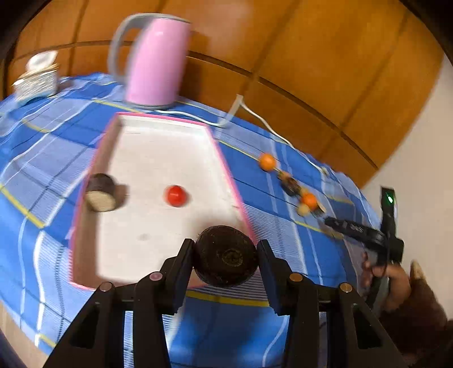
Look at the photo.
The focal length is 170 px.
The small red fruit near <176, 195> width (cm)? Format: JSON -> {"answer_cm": 2.6}
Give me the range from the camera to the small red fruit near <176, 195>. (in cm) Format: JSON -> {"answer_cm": 19.7}
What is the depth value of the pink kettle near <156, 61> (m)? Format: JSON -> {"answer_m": 0.269}
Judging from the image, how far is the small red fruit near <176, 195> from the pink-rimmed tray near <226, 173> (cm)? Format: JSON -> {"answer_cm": 8.8}
